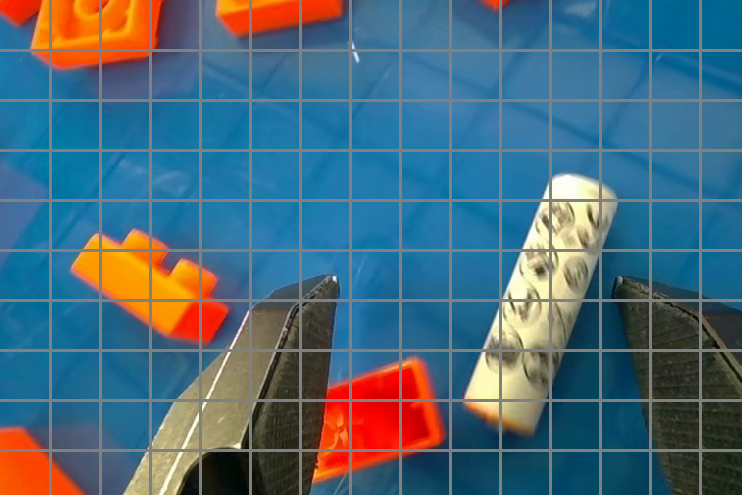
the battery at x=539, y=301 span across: 1.4cm
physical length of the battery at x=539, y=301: 5.0cm
